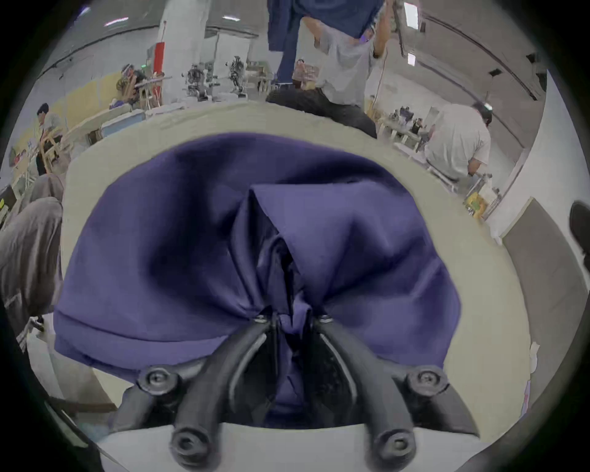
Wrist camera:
The picture puts point (289,179) at a depth of 11.8 centimetres.
The estimated depth of point (349,171) from the camera is 13.6 centimetres.
Point (309,269) appears at a camera distance of 10.1 centimetres.
